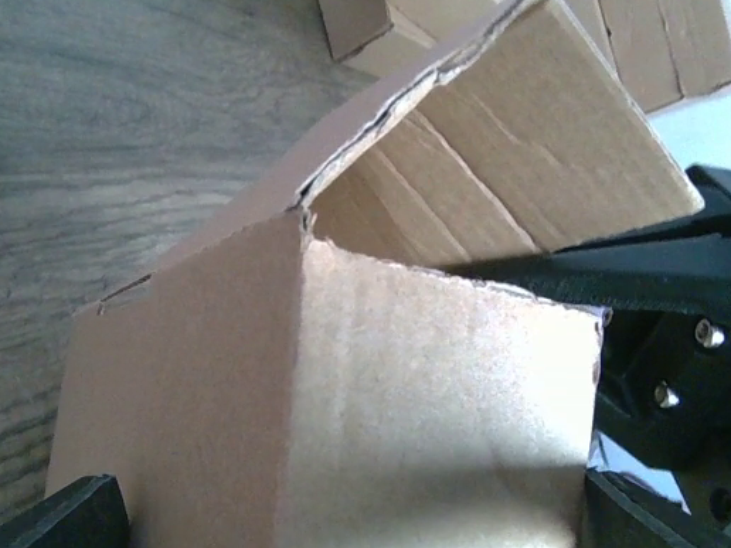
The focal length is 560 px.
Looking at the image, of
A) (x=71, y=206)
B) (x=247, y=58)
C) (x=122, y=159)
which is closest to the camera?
(x=71, y=206)

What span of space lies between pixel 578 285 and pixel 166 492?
104 millimetres

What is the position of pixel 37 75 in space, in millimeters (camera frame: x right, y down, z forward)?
(-163, -98, 272)

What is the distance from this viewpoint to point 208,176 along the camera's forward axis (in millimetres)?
345

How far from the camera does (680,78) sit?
1.986ft

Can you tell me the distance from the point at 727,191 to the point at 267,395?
148 mm

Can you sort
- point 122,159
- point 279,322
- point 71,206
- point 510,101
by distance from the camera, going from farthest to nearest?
point 122,159
point 71,206
point 510,101
point 279,322

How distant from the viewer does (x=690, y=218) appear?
0.147 meters

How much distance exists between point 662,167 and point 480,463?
0.086 metres

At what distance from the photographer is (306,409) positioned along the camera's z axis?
0.224 feet

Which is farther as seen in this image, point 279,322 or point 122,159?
point 122,159

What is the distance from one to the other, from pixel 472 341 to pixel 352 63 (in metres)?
0.455

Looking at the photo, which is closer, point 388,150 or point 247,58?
point 388,150

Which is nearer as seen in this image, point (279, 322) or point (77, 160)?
point (279, 322)

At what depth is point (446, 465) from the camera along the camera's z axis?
78 mm

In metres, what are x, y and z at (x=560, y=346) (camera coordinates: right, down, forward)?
(0.032, 0.012, 0.091)

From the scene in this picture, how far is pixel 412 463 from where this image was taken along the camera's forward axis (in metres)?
0.075

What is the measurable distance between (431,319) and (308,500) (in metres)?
0.030

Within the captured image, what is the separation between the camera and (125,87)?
1.024 feet

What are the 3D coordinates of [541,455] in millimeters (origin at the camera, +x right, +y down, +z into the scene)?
(28, 28, 86)

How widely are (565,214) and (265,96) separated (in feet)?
1.023

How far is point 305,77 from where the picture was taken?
17.58 inches

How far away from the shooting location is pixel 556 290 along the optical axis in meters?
0.140
